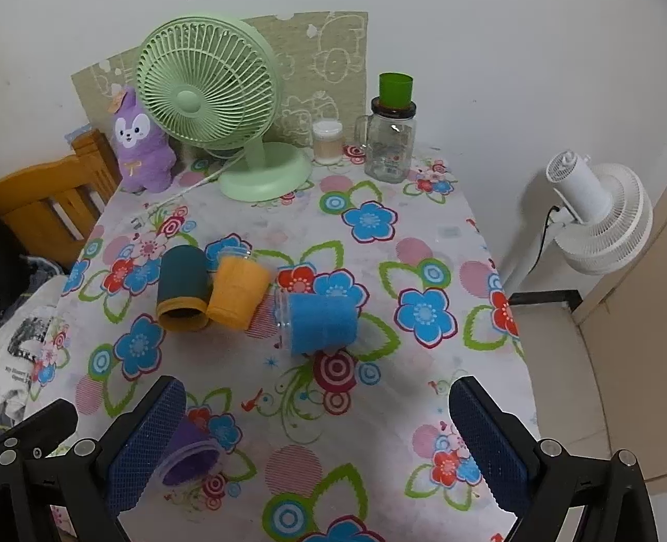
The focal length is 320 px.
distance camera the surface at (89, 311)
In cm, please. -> 39.1 cm
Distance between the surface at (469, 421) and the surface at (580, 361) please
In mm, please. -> 1486 mm
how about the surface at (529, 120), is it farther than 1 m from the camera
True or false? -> false
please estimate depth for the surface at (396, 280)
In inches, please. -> 16.4 in
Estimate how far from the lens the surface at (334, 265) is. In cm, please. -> 43.5 cm
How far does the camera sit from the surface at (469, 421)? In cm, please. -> 9.2 cm
